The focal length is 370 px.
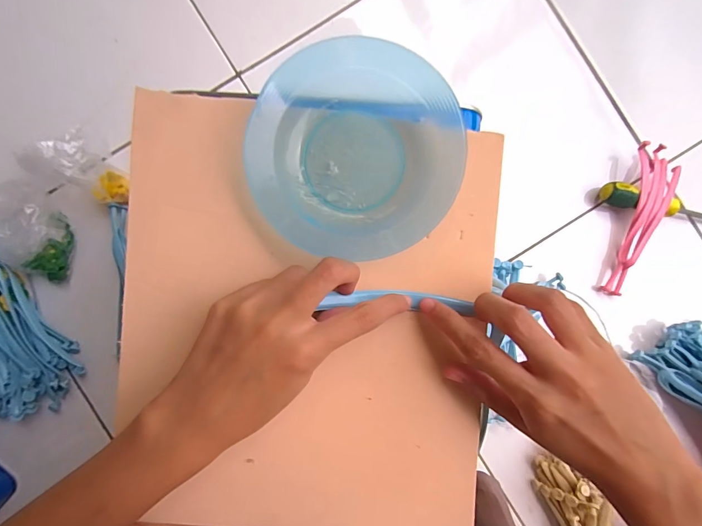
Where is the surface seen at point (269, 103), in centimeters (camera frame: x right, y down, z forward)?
(-5.0, -9.6, 22.8)

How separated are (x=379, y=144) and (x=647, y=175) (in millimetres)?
413

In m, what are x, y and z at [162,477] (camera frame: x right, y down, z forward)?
(-0.100, 0.114, 0.187)

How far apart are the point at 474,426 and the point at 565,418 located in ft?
0.20

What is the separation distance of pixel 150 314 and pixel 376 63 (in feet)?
0.70

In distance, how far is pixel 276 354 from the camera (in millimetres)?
192

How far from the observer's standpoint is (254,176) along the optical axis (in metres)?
0.23

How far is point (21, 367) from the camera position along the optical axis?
0.42 meters

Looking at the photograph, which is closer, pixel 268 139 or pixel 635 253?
pixel 268 139

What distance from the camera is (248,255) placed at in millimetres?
245

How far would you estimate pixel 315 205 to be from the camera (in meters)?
0.24

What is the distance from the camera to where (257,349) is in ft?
0.64

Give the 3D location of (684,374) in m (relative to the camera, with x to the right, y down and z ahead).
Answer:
(0.401, 0.135, 0.459)

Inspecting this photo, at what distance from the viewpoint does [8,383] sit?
1.349ft

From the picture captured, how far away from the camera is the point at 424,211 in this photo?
0.23 m

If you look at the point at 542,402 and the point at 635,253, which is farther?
the point at 635,253

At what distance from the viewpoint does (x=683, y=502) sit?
192 mm

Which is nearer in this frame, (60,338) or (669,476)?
(669,476)

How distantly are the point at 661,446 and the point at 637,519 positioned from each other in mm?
42

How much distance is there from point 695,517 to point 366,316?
0.19m

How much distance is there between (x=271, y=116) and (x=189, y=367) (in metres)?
0.16
